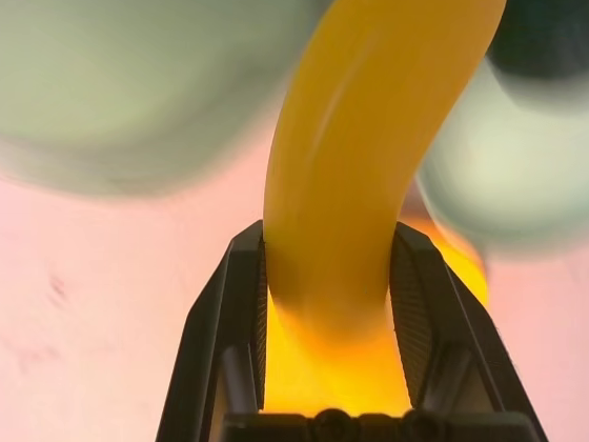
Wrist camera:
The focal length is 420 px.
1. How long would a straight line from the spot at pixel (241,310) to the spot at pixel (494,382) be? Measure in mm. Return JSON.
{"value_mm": 49}
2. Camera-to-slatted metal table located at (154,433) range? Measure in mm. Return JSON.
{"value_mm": null}
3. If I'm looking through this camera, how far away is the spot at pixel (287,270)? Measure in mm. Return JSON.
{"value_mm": 111}
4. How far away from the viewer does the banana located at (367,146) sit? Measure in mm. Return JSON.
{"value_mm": 94}
